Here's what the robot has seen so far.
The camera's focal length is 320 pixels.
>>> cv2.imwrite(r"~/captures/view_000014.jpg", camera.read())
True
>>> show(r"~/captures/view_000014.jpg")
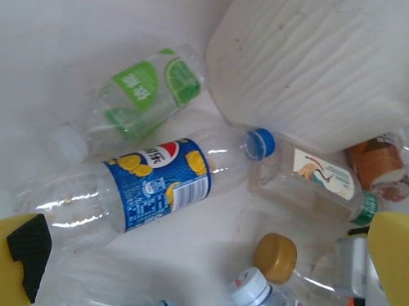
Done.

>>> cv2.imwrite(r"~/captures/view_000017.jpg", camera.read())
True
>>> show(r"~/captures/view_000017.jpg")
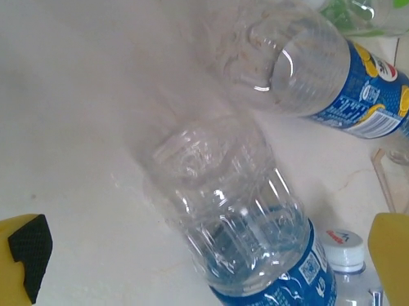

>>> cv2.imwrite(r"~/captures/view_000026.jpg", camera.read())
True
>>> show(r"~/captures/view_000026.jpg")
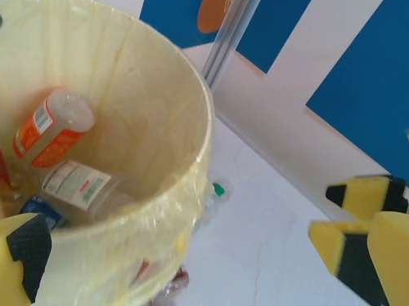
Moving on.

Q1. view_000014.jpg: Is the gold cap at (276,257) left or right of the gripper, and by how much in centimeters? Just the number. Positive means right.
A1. +6.2

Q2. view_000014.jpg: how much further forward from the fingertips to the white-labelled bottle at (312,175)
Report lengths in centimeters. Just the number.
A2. 18.2

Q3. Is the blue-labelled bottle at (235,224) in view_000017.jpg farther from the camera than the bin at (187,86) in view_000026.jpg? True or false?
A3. False

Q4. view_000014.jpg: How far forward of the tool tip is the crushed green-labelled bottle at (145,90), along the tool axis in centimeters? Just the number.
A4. 18.2

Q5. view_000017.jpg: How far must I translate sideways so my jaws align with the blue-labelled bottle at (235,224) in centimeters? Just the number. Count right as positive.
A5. +1.7

